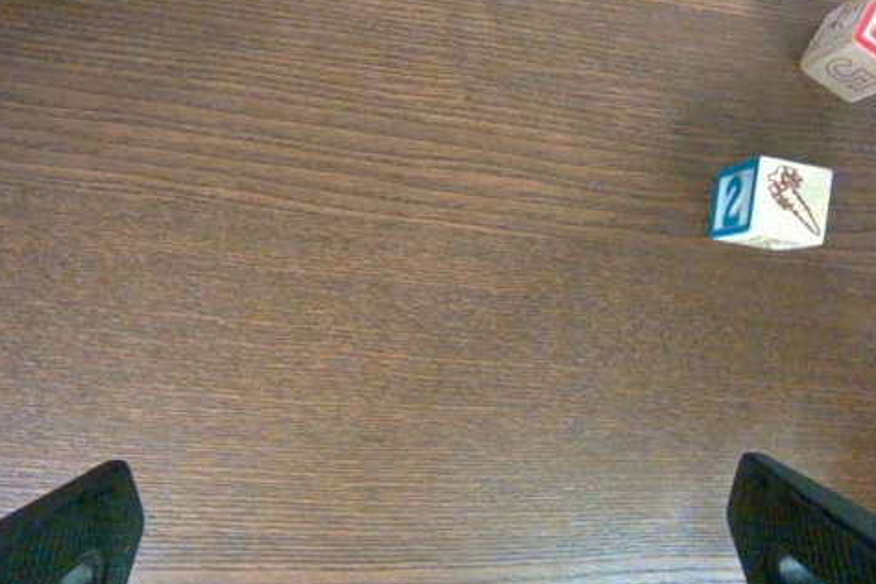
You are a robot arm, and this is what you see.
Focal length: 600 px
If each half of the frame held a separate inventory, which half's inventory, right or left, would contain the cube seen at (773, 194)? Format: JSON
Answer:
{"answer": "right"}
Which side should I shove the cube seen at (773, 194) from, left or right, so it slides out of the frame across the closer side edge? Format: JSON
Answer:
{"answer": "left"}
